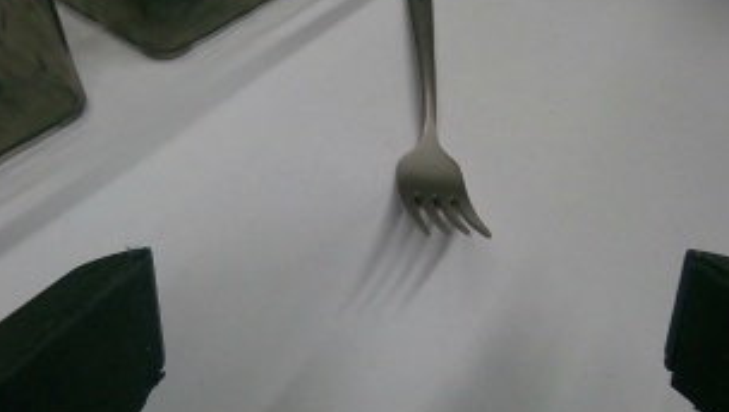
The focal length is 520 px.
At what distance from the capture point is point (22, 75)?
0.517ft

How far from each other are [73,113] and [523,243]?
0.157 m

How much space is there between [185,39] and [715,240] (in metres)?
0.209

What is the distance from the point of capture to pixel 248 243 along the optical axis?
0.511 ft

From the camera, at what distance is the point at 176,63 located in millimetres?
205

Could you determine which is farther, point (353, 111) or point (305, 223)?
point (353, 111)

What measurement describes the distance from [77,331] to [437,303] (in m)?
0.104

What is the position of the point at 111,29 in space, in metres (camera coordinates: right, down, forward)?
(-0.100, -0.069, 0.209)

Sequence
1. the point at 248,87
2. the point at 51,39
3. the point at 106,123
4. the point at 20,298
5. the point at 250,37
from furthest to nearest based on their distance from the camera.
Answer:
1. the point at 250,37
2. the point at 248,87
3. the point at 106,123
4. the point at 51,39
5. the point at 20,298

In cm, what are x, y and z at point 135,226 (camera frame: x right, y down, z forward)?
(-6.8, 0.6, 15.5)

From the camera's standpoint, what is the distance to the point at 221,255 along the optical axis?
15.2 cm

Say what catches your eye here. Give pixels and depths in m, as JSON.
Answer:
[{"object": "fork", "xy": [432, 149], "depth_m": 0.188}]

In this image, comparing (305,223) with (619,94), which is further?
(619,94)

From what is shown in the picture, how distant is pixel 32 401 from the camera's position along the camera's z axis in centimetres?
5.7

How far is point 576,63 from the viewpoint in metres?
0.240

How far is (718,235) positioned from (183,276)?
180 millimetres

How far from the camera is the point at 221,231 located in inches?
6.19

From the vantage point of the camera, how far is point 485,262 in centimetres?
16.2
